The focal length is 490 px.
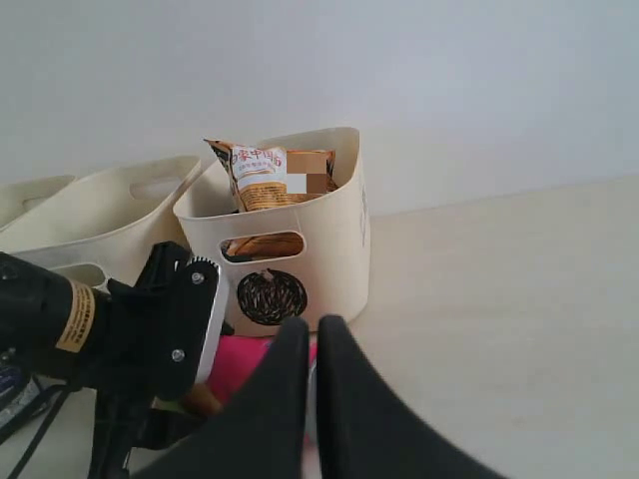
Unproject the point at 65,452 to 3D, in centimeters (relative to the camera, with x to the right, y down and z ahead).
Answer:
(-21.0, 19.5, 41.3)

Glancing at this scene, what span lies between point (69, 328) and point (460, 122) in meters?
0.525

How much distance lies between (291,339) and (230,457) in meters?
0.039

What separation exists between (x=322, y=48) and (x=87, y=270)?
14.49 inches

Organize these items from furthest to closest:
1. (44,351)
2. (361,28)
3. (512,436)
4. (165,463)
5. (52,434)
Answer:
(361,28) > (52,434) > (512,436) > (44,351) > (165,463)

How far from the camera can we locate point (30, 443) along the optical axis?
414mm

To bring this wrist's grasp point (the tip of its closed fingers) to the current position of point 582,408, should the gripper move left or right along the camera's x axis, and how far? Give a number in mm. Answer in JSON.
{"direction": "right", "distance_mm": 186}

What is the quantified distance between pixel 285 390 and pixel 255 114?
23.51 inches

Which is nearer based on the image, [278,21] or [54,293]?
[54,293]

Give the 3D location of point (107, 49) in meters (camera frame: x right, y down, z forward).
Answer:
(-0.265, -0.213, 0.625)

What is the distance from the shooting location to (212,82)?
63.4 cm

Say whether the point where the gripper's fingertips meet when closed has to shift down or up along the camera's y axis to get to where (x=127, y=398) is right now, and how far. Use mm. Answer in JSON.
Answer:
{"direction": "down", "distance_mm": 66}

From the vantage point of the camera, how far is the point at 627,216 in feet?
1.877

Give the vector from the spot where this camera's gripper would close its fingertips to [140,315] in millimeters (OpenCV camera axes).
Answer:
(-98, 22, 154)

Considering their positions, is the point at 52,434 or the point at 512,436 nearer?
the point at 512,436

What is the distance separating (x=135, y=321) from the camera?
273 millimetres

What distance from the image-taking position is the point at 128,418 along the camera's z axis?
0.887ft

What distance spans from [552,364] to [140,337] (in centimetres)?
31.0

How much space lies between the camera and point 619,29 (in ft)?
1.878

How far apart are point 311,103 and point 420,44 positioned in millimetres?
152

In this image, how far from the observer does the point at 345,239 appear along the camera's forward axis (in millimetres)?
452

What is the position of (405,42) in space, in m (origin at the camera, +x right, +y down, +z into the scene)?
(0.106, -0.212, 0.595)

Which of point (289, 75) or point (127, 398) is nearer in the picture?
point (127, 398)

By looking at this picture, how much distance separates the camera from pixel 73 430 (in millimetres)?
435

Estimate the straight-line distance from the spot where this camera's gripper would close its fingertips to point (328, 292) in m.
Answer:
0.345

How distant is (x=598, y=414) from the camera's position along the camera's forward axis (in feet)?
1.117

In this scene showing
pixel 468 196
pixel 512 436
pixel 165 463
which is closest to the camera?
pixel 165 463
